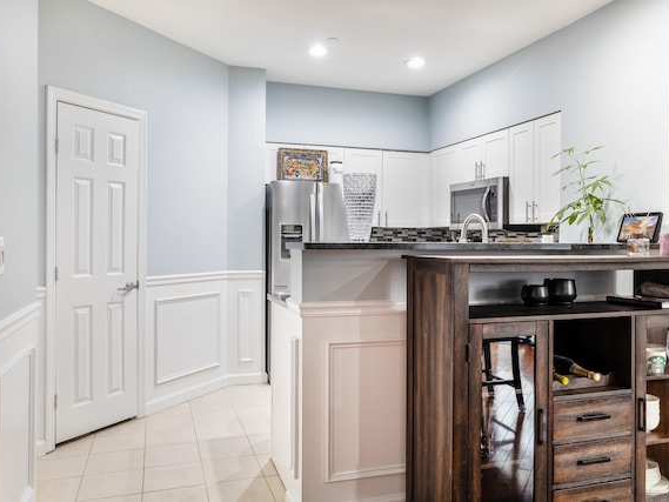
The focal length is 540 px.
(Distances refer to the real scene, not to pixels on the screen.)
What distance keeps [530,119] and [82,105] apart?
10.4 feet

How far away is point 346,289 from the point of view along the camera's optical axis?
7.60 ft

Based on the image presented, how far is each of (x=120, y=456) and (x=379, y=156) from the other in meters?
3.65

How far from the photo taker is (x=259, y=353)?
4.69 meters

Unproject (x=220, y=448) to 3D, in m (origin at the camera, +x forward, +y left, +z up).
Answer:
(3.18, 0.67, -1.17)

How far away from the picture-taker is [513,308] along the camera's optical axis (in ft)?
7.51

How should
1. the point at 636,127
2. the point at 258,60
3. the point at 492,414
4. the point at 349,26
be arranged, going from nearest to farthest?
the point at 492,414 < the point at 636,127 < the point at 349,26 < the point at 258,60

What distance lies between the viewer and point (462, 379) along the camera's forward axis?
6.49ft

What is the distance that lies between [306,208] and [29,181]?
2.62 m

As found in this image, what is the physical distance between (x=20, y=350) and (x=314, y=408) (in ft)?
3.84

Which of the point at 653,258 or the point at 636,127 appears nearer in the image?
the point at 653,258

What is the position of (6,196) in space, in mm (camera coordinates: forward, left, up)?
(1890, 1145, 189)

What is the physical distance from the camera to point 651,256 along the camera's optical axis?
7.36 feet

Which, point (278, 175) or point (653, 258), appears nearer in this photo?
point (653, 258)

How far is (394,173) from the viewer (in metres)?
5.57

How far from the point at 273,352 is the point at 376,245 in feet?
2.86

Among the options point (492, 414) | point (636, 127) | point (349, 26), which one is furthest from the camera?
point (349, 26)

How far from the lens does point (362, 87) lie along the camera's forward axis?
17.5ft

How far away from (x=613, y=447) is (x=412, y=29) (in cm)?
302

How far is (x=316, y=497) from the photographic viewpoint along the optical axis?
90.7 inches

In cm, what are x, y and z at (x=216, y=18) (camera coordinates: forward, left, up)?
(372, 81, 161)

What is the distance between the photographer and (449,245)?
2335mm

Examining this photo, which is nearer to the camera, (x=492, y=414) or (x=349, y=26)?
(x=492, y=414)
